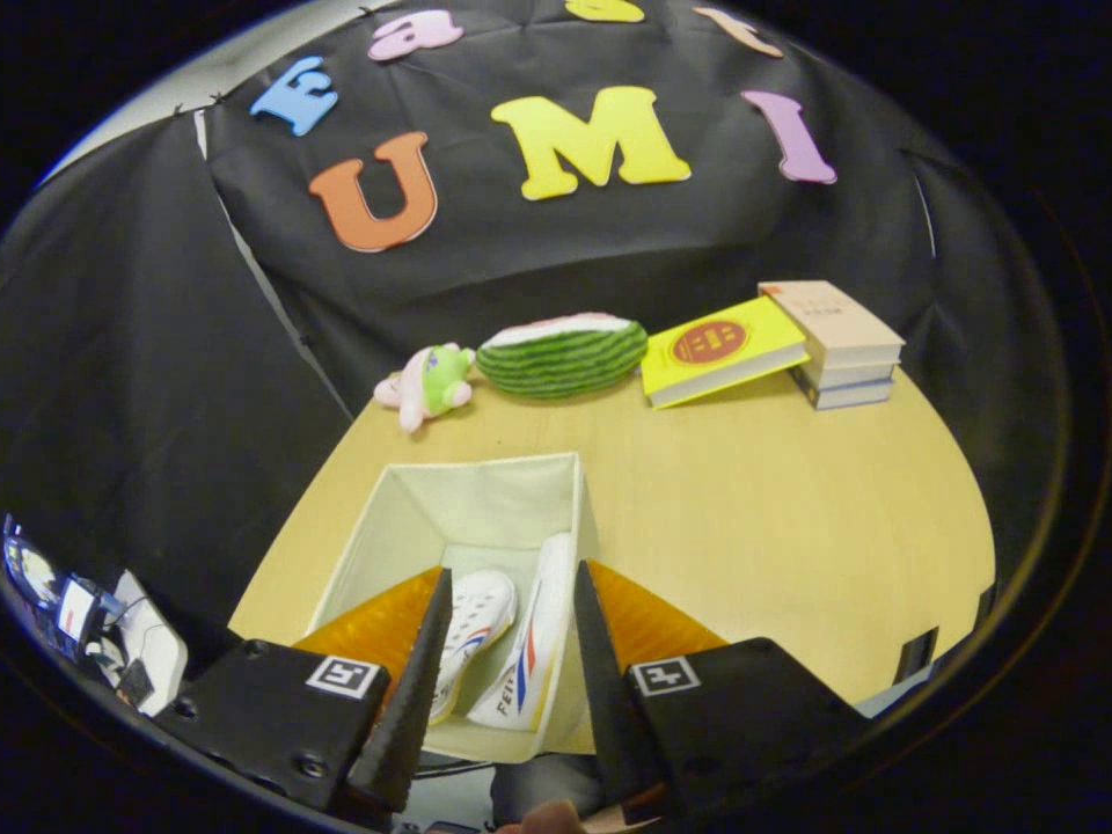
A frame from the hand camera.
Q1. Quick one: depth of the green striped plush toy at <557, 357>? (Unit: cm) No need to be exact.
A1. Somewhere near 60 centimeters.

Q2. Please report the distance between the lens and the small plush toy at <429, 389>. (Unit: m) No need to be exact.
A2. Maybe 0.69 meters.

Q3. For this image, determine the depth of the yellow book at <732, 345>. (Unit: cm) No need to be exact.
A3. It's roughly 53 centimeters from the lens.

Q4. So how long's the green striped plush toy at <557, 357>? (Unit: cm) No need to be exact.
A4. 30 centimeters.

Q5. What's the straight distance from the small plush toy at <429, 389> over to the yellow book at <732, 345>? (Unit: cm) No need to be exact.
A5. ~54 centimeters

